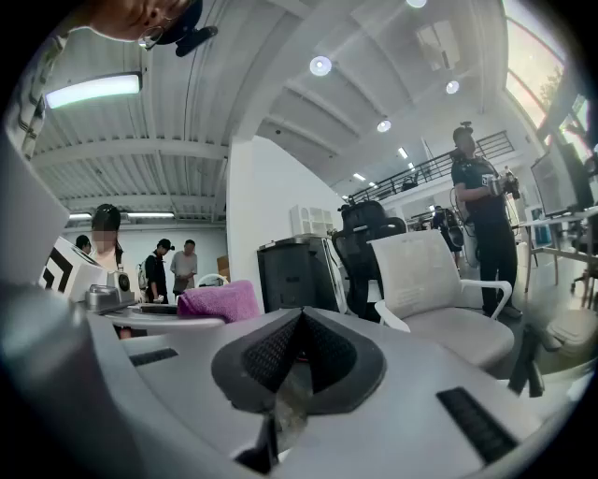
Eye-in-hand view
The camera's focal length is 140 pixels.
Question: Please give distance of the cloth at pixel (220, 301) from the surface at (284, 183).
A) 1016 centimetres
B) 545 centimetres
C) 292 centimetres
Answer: C

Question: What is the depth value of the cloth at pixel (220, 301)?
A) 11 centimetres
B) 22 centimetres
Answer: A

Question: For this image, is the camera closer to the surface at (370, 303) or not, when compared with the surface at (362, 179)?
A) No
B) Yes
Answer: B

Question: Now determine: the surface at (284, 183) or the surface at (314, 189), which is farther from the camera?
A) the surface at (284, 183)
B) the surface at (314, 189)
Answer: B

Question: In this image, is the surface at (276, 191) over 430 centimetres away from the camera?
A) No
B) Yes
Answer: A

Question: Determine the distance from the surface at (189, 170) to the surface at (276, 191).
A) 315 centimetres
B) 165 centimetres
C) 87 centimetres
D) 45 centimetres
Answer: B

